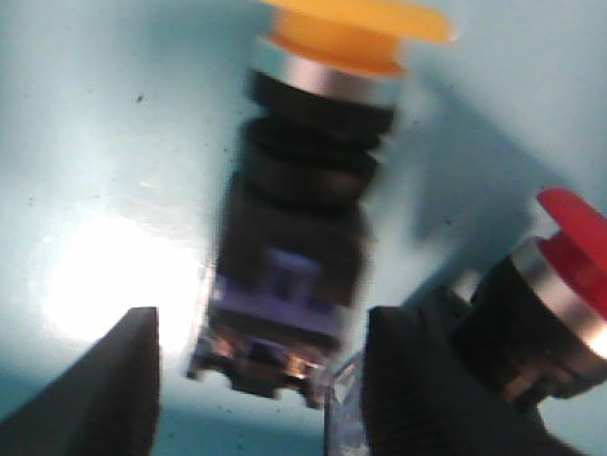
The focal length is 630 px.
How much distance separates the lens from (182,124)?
6.07 inches

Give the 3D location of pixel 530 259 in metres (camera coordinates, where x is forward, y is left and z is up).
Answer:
(0.130, -0.044, -0.006)

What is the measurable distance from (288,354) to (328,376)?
0.01 meters

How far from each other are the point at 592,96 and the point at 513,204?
0.03m

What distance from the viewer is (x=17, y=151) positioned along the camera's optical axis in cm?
15.5

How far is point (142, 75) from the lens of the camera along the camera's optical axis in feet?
0.49

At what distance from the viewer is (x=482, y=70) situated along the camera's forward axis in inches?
5.95

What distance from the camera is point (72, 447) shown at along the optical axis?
0.07m

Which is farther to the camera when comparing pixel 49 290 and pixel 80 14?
pixel 49 290

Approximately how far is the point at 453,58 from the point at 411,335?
0.07 m

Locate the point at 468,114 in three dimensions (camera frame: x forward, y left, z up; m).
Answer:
(0.154, -0.039, 0.027)

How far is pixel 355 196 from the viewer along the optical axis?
0.13m

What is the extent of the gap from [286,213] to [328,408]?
0.06 meters

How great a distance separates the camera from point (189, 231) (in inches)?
6.42

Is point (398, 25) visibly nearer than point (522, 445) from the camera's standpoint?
No

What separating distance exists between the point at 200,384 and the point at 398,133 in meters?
0.09

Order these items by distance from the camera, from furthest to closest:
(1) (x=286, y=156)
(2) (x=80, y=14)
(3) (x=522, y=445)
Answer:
(2) (x=80, y=14), (1) (x=286, y=156), (3) (x=522, y=445)

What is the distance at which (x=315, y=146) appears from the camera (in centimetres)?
11.9

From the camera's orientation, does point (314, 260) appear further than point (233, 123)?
No

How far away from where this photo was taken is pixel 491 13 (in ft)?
0.48

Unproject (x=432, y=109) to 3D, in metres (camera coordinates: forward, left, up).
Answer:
(0.154, -0.031, 0.028)

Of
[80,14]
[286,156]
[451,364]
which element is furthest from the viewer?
[80,14]

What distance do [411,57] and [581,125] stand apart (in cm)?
4.4
